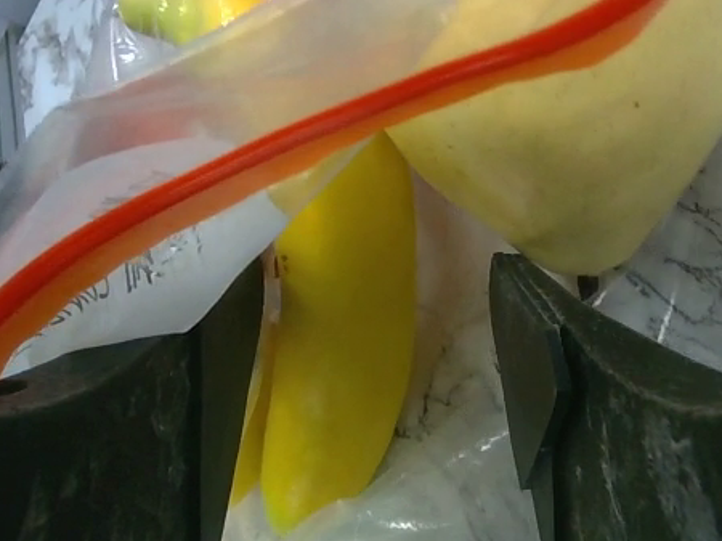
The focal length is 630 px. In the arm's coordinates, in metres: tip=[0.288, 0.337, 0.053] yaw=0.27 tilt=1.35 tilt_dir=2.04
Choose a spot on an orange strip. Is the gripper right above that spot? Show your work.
Orange strip: pixel (21, 307)
Going straight down, the gripper lands at: (375, 263)
Gap right in the picture ≈ 0.000 m
Gap up in the picture ≈ -0.021 m
Picture right, in the arm's axes = (cos(yaw), sin(yaw)) = (cos(0.27), sin(0.27)) = (0.964, 0.267)
Picture up, in the arm's axes = (-sin(yaw), cos(yaw)) = (-0.267, 0.964)
Move = gap right · picture right + gap up · picture up = 0.000 · (0.964, 0.267) + (-0.021) · (-0.267, 0.964) = (0.006, -0.020) m
Target = tip + move = (0.288, 0.337) + (0.006, -0.020) = (0.294, 0.317) m
Distance to move = √(0.006² + (-0.020)²) = 0.021 m
Lined up (within 0.02 m)? 0.021 ≥ 0.02, so no
